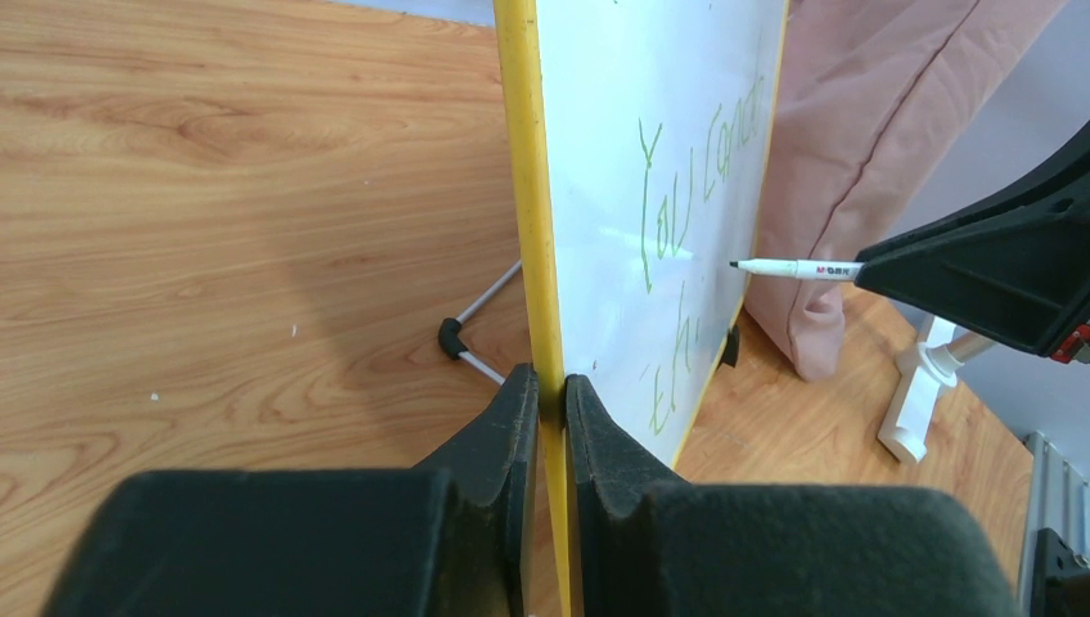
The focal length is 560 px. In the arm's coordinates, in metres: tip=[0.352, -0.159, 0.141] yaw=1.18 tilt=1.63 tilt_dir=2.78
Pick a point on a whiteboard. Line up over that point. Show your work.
Whiteboard: at (660, 70)
Spot straight below the gripper: (552, 383)
Offset right in the image ≈ 0.003 m
Offset up in the image ≈ 0.074 m
Image right, in the arm's axes = (cos(yaw), sin(yaw)) = (cos(1.18), sin(1.18)) = (0.381, 0.925)
Image up, in the arm's axes = (-sin(yaw), cos(yaw)) = (-0.925, 0.381)
Move = offset right × image right + offset up × image up = 0.003 × (0.381, 0.925) + 0.074 × (-0.925, 0.381) = (-0.067, 0.031) m
New position = tip + move = (0.352, -0.159) + (-0.067, 0.031) = (0.285, -0.128) m
Length of the move = √((-0.067)² + 0.031²) = 0.074 m
Lined up already (within 0.02 m)? 0.074 ≥ 0.02, so no
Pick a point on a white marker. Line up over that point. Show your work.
White marker: at (796, 269)
Spot straight below the gripper: (552, 383)
Offset right in the image ≈ 0.142 m
Offset up in the image ≈ 0.126 m
Image right, in the arm's axes = (cos(yaw), sin(yaw)) = (cos(1.18), sin(1.18)) = (0.381, 0.925)
Image up, in the arm's axes = (-sin(yaw), cos(yaw)) = (-0.925, 0.381)
Move = offset right × image right + offset up × image up = 0.142 × (0.381, 0.925) + 0.126 × (-0.925, 0.381) = (-0.062, 0.179) m
New position = tip + move = (0.352, -0.159) + (-0.062, 0.179) = (0.290, 0.020) m
Length of the move = √((-0.062)² + 0.179²) = 0.189 m
Lined up already (within 0.02 m)? 0.189 ≥ 0.02, so no
